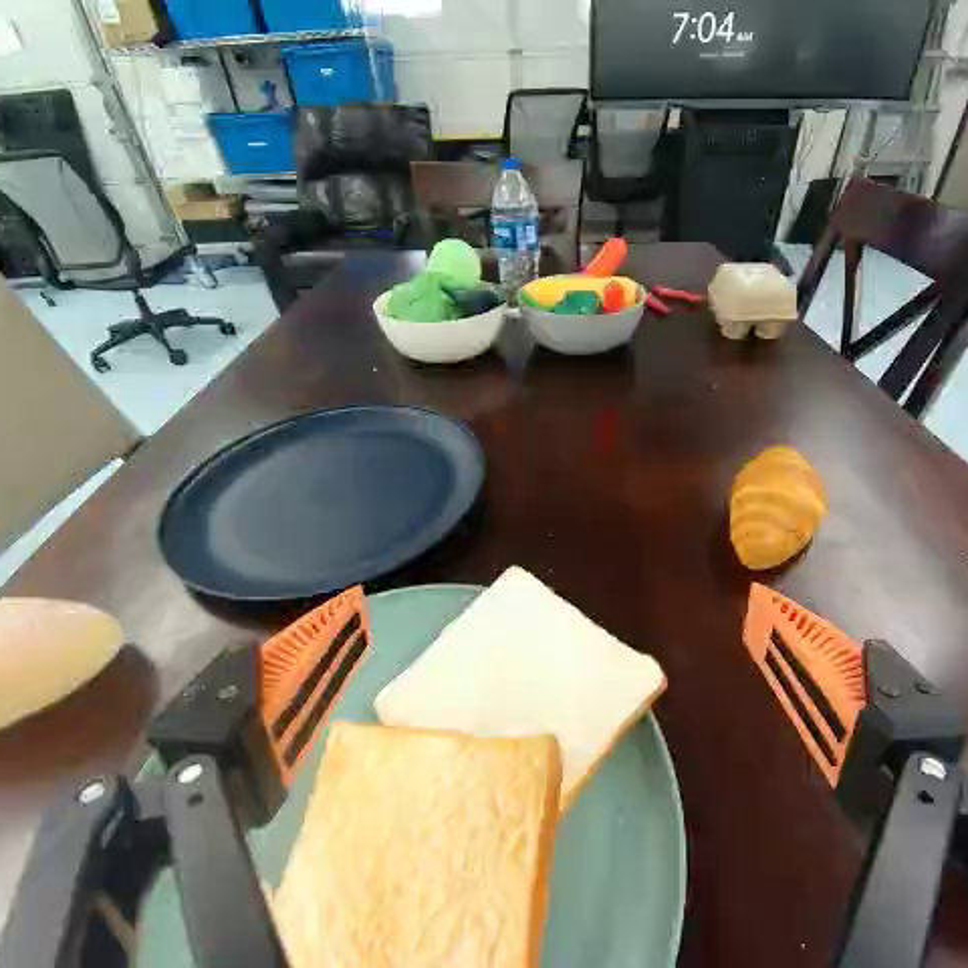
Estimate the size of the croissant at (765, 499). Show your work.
Physical size ~ 7.6 cm
Edge pixels: (742, 467), (802, 550)
Size in pixels = sqrt((802 - 742)**2 + (550 - 467)**2) = 102 px
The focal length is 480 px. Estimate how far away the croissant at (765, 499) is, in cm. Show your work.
Distance from the camera = focal length * physical size / size in pixels = 480 * 7.6 / 102 = 35.8 cm
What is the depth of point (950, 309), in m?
0.614
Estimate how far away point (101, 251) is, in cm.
205.2
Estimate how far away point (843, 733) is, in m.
0.122
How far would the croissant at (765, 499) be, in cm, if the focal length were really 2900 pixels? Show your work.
Distance from the camera = focal length * physical size / size in pixels = 2900 * 7.6 / 102 = 216.1 cm
